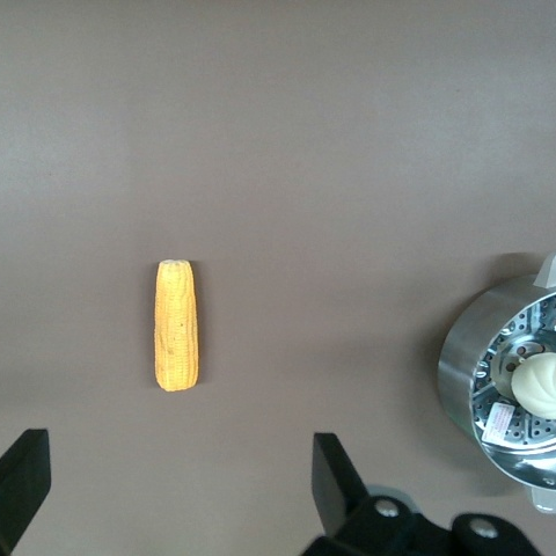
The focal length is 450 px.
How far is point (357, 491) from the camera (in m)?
0.114
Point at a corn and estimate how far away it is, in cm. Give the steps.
Location: (177, 342)
Edges: (176, 261), (176, 390)
Span in the image = 390 - 261 = 129 px
Real span: about 15.1 cm
Distance from the camera = focal length * real span / span in the image = 450 * 15.1 / 129 = 52.7 cm
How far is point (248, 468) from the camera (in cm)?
58.4
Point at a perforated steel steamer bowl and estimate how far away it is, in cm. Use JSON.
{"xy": [485, 335], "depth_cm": 47.9}
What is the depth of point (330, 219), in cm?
52.7
